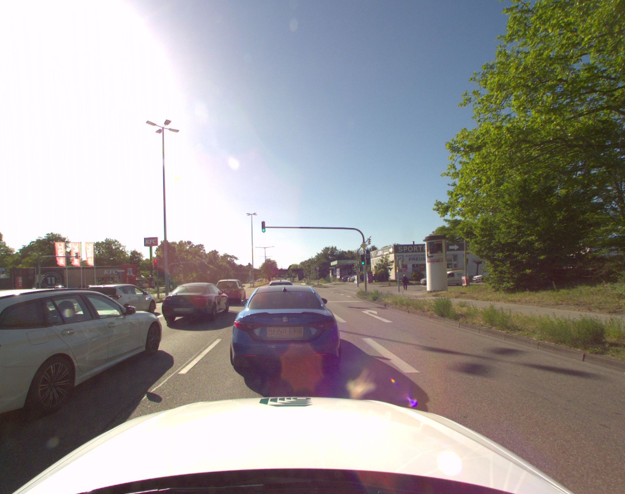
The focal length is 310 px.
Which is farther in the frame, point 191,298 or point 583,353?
point 191,298

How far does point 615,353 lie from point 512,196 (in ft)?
42.6

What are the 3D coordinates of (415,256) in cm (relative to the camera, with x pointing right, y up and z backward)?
(1753, -181, -5719)

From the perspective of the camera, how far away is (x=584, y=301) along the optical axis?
11348 mm

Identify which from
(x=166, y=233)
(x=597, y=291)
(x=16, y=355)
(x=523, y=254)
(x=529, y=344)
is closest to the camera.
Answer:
(x=16, y=355)

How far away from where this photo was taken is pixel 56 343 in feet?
11.2

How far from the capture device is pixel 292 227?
25.1 m

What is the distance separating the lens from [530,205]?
15125 millimetres

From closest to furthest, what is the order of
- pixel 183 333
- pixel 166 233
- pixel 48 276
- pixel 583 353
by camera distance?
pixel 583 353 → pixel 183 333 → pixel 166 233 → pixel 48 276

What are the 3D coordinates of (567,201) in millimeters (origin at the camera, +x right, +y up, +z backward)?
(10798, 1837, -14946)

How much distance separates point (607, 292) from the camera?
1155 centimetres

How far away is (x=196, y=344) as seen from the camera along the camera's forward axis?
7.10 m

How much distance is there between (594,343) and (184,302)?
414 inches

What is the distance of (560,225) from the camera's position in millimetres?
13408

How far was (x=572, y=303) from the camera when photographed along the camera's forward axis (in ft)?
38.6

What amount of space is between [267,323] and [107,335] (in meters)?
2.48

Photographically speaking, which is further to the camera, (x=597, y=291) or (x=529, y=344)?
(x=597, y=291)

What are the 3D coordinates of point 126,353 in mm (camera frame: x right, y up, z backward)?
(-3235, -1812, -5009)

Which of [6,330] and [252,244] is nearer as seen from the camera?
[6,330]

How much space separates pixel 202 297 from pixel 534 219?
1443 cm

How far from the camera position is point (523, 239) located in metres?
14.7

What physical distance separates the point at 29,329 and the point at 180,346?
13.2 feet

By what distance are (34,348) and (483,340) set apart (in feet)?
29.2
